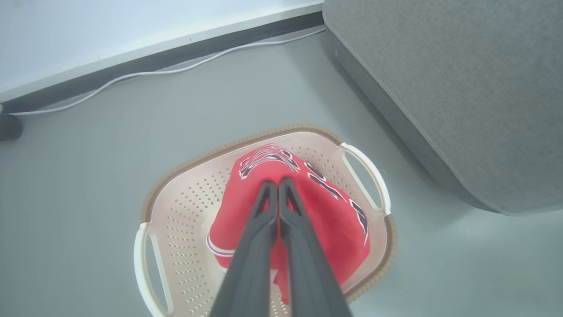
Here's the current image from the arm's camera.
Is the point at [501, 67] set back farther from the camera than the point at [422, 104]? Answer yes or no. no
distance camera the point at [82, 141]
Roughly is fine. around 46 centimetres
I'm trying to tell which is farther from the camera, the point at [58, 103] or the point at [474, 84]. the point at [58, 103]
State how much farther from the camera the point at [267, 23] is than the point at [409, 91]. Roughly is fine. around 23 centimetres
